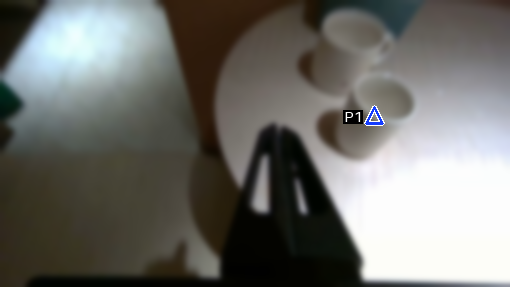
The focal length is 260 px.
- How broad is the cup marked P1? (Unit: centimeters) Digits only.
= 7.4
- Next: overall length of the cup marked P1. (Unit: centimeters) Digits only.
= 11.6
